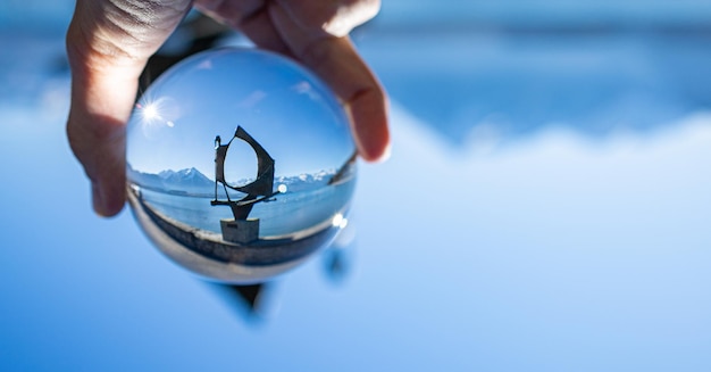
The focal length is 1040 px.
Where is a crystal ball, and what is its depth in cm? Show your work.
Position in the image: (240, 165)
Endpoints: (185, 60), (292, 265)
Apparent size = sqrt((292 - 185)^2 + (265 - 60)^2) = 231 px
Real size ≈ 7.9 cm
Depth = focal length * real size / apparent size = 1040 * 7.9 / 231 = 35.6 cm
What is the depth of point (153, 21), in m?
0.372
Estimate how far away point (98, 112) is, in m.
0.389
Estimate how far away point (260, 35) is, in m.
0.456
